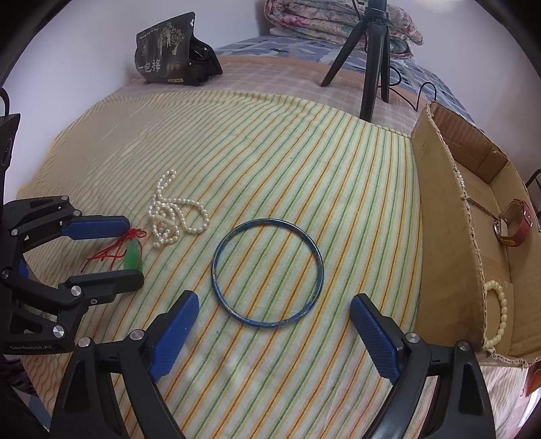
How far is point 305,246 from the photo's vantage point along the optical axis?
0.439 ft

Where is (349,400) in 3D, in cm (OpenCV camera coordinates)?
(4.5, 9.7, 8.7)

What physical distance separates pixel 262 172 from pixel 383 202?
0.335 feet

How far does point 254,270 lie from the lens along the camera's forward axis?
0.126 metres

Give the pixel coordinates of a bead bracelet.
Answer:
(495, 315)

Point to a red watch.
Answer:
(512, 226)

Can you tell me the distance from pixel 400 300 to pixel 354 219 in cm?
6.6

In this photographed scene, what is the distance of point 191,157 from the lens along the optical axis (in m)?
0.176

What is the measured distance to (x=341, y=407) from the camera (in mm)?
85

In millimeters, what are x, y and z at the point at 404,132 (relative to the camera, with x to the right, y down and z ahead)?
(177, -139, 214)

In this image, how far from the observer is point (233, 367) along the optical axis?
0.100 meters

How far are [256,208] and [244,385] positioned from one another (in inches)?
4.58

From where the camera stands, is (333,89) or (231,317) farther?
(333,89)

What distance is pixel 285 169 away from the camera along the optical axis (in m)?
0.166

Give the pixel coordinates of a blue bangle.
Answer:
[266, 272]

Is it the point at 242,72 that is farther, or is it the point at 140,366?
the point at 242,72

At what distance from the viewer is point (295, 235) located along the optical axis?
137 mm

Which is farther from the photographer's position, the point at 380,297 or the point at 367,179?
the point at 367,179

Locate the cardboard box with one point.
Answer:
[439,209]

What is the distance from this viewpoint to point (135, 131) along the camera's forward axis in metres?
0.210

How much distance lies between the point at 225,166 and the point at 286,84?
21.2 centimetres
